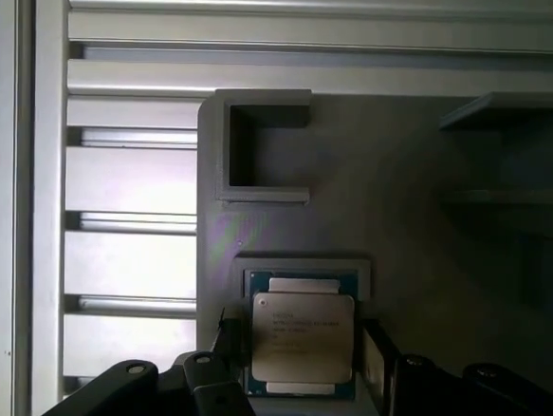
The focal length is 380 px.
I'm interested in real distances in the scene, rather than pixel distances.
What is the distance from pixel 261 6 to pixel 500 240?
0.495 feet

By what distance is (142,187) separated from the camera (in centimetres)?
17.4

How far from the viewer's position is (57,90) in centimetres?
17.3

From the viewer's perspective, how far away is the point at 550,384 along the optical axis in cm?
16.8

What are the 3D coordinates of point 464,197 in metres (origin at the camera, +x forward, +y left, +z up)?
(0.144, -0.072, 0.004)

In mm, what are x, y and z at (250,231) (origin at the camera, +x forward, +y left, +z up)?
(166, 11, -10)

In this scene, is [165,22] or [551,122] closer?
[551,122]

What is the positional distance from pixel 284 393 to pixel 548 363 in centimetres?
12.1

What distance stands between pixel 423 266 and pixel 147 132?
0.459ft

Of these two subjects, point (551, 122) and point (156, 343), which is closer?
point (551, 122)

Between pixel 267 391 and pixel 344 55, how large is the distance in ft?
0.50

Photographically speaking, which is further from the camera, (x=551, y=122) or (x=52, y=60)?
(x=52, y=60)

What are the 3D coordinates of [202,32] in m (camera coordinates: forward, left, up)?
(0.173, 0.034, 0.080)

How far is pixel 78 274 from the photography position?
6.88 inches

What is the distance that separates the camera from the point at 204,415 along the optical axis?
0.08 m

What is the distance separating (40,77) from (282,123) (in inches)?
4.59

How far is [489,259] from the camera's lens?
167 mm

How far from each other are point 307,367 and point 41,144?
0.16 metres

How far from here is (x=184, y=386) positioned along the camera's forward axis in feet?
0.33

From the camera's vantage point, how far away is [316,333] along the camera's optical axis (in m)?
0.15

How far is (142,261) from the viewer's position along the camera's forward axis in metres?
0.17
